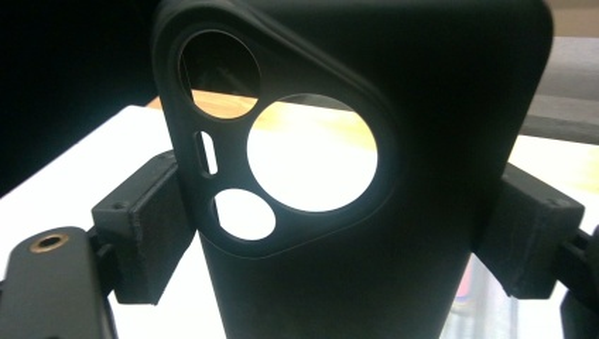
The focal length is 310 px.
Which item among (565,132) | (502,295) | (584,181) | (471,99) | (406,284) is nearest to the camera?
(471,99)

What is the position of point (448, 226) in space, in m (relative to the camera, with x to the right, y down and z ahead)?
(0.040, 0.015, 0.081)

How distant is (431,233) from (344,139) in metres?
0.39

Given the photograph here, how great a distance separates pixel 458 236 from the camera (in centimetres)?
8.3

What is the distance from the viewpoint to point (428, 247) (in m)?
0.08

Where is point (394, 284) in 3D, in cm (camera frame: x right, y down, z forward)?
(2.8, 3.4, 8.9)

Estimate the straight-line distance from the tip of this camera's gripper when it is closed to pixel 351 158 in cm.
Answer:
29.5

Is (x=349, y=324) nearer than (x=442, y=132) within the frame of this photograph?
No

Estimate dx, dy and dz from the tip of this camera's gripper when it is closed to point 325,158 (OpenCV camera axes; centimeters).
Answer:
(2.7, -2.0, 29.8)

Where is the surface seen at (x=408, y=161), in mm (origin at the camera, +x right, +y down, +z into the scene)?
(26, -2, 74)

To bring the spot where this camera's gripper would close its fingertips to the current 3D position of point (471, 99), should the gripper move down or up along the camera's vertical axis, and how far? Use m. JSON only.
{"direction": "up", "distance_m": 0.022}

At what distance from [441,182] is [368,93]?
2.9 centimetres

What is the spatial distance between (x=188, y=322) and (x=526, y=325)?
0.28 metres

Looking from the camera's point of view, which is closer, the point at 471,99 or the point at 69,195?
the point at 471,99

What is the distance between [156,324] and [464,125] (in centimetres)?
32.6

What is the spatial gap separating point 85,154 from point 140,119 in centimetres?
11.2

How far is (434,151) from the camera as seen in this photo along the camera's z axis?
0.07 meters

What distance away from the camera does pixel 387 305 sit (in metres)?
0.09

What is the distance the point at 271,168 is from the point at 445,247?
34.4 cm

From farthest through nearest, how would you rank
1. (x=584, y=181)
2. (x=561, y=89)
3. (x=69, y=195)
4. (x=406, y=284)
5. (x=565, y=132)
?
(x=561, y=89), (x=565, y=132), (x=69, y=195), (x=584, y=181), (x=406, y=284)

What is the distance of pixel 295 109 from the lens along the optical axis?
0.55m

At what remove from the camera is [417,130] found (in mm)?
70

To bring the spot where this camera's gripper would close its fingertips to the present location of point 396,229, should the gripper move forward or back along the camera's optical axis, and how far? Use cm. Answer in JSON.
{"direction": "back", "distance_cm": 3.1}

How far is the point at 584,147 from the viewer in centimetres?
36.9

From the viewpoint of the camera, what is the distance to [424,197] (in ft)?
0.25

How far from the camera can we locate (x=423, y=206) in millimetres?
79

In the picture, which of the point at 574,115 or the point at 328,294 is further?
the point at 574,115
